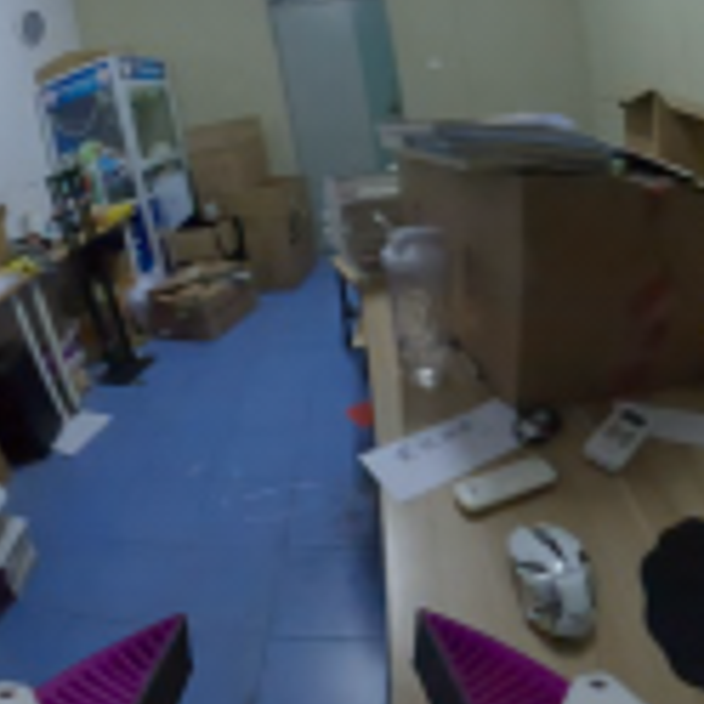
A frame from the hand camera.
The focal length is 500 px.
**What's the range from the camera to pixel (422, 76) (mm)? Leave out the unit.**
3366

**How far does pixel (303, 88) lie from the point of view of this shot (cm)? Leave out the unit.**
342.5

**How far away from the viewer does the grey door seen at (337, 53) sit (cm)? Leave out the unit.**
330.7

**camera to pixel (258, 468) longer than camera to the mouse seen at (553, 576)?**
yes

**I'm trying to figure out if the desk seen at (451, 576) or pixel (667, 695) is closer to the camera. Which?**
pixel (667, 695)

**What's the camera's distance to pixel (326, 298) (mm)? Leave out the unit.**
3064

